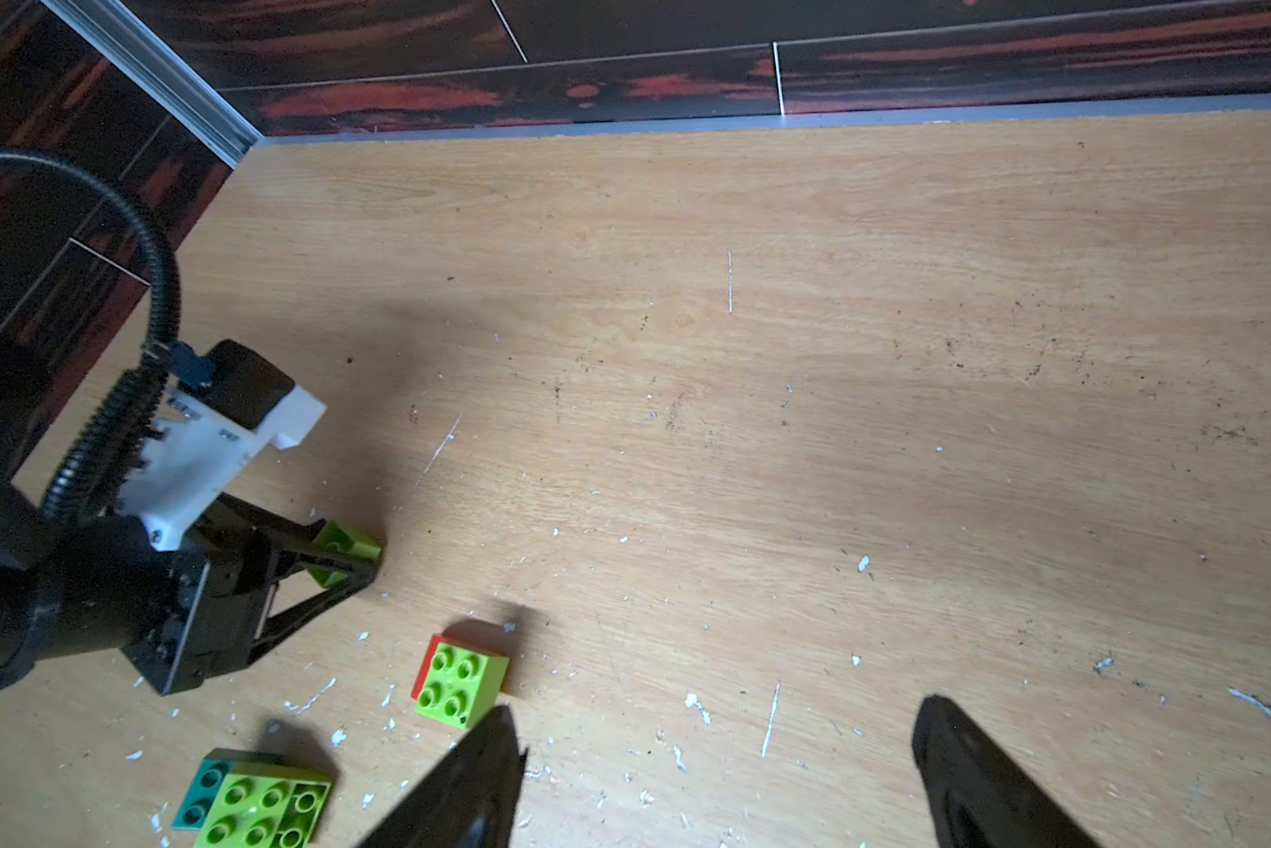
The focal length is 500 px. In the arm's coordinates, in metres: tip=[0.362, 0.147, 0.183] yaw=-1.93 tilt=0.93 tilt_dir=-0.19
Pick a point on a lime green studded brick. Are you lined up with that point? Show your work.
Lime green studded brick: pixel (269, 799)
Spot straight below the gripper: (787, 712)
Error right in the picture ≈ -0.277 m
Error up in the picture ≈ -0.042 m
Picture right, in the arm's axes = (cos(yaw), sin(yaw)) = (cos(-1.93), sin(-1.93)) = (-0.352, -0.936)
Picture up, in the arm's axes = (-sin(yaw), cos(yaw)) = (0.936, -0.352)
Move = error right * picture right + error up * picture up = -0.277 * (-0.352, -0.936) + (-0.042) * (0.936, -0.352) = (0.058, 0.274) m
New position = tip + move = (0.362, 0.147) + (0.058, 0.274) = (0.420, 0.421) m
Length of the move = sqrt(0.058^2 + 0.274^2) = 0.280 m
Lined up (within 0.02 m)? 0.280 >= 0.02, so no
